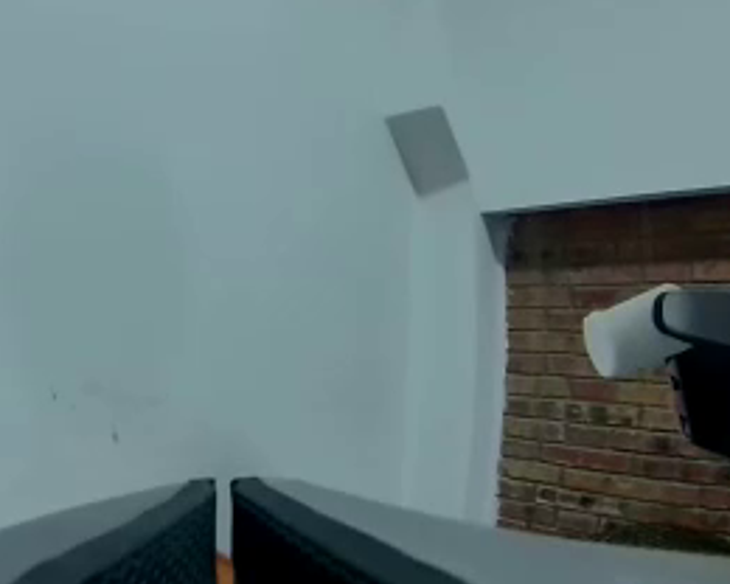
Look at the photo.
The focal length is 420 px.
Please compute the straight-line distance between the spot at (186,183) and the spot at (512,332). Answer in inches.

40 in

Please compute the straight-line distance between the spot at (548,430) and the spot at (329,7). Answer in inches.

48 in

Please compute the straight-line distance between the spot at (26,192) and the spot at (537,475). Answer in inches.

53 in

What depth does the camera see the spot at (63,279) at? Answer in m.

0.38 m

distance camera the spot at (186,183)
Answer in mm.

536 mm

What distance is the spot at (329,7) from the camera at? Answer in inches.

35 in

